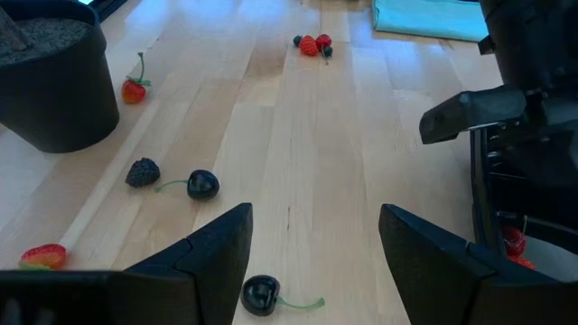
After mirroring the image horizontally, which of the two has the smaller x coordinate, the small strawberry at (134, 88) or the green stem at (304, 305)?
the green stem
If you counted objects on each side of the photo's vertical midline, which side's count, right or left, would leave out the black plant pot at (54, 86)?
right
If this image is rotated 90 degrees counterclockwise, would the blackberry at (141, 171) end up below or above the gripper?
below
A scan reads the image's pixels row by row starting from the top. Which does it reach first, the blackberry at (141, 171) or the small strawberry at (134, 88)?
the small strawberry
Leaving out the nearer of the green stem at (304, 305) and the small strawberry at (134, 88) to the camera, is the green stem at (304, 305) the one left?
no
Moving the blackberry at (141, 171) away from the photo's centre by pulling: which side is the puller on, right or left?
left
